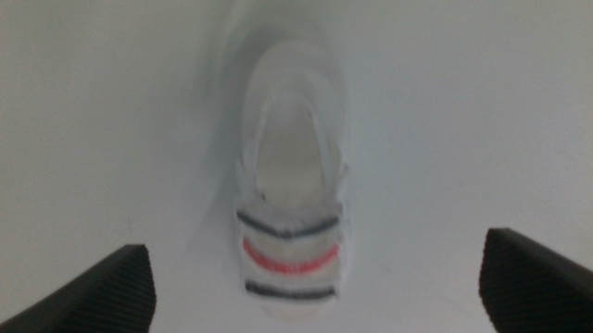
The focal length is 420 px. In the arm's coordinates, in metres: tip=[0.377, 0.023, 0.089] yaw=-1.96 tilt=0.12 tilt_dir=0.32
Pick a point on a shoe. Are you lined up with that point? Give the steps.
Shoe: pixel (293, 222)
Where the gripper would land: (320, 181)
Offset right in the image ≈ -0.011 m
Offset up in the image ≈ -0.012 m
Image right, in the arm's axes = (cos(yaw), sin(yaw)) = (cos(-1.96), sin(-1.96)) = (-0.379, -0.925)
Image up, in the arm's axes = (-sin(yaw), cos(yaw)) = (0.925, -0.379)
Move = offset right × image right + offset up × image up = -0.011 × (-0.379, -0.925) + (-0.012) × (0.925, -0.379) = (-0.007, 0.015) m
New position = tip + move = (0.377, 0.023) + (-0.007, 0.015) = (0.370, 0.038) m
Distance to move = √((-0.007)² + 0.015²) = 0.017 m
Lined up (within 0.02 m)? 0.017 < 0.02, so yes
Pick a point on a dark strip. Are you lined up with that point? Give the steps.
Dark strip: pixel (264, 290)
Where the gripper would land: (320, 181)
Offset right in the image ≈ -0.026 m
Offset up in the image ≈ -0.047 m
Image right, in the arm's axes = (cos(yaw), sin(yaw)) = (cos(-1.96), sin(-1.96)) = (-0.379, -0.925)
Image up, in the arm's axes = (-sin(yaw), cos(yaw)) = (0.925, -0.379)
Move = offset right × image right + offset up × image up = -0.026 × (-0.379, -0.925) + (-0.047) × (0.925, -0.379) = (-0.034, 0.042) m
New position = tip + move = (0.377, 0.023) + (-0.034, 0.042) = (0.343, 0.065) m
Distance to move = √((-0.034)² + 0.042²) = 0.054 m
Lined up (within 0.02 m)? 0.054 ≥ 0.02, so no
